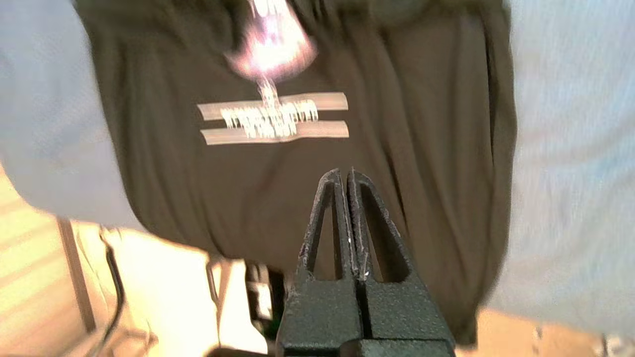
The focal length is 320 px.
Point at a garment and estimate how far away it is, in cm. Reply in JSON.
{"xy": [415, 61], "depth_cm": 26.9}
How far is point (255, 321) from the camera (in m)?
0.900
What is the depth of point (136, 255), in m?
1.279
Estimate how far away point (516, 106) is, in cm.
27.1
